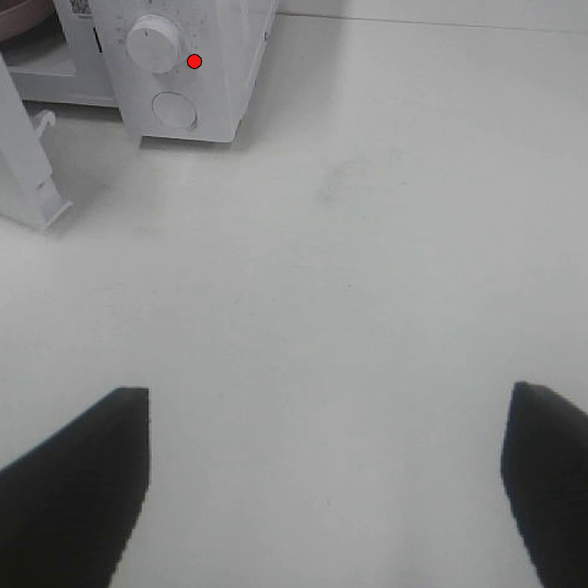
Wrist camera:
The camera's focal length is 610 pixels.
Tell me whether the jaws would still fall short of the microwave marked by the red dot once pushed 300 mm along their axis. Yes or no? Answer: Yes
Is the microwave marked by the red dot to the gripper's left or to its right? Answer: Left
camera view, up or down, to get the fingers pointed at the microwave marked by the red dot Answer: Up
